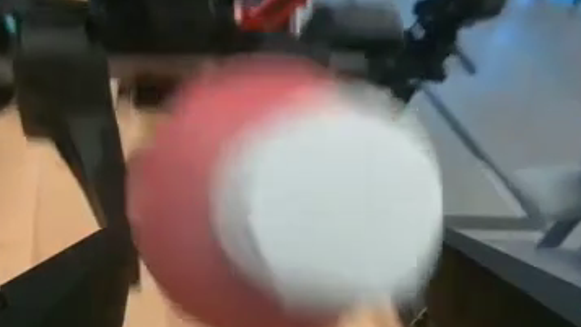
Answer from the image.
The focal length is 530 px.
Q1. Out of the white cap at pixel (329, 204) and the surface at (153, 38), which is closer in?
A1. white cap at pixel (329, 204)

Q2. Depth-wise, the surface at (537, 160) or the surface at (472, 316): which comes first?
A2. surface at (472, 316)

Q3. Measure the surface at (248, 225) to the surface at (563, 41), straight line. Answer in cm.
A3. 482.2

Q4. Could you tell me how far apart the surface at (537, 160) and the white cap at pixel (329, 204) really are in cm?
A4. 282.4

Q5. Give the depth of the surface at (563, 41) relative to the camera. Answer in cm.
A5. 429.0

Q6. Tell me which of the surface at (248, 225) and the surface at (148, 226) is more distant from the lens.
A6. surface at (148, 226)

Q7. How far does the camera sit from the surface at (503, 235) in cm?
A7. 206.8

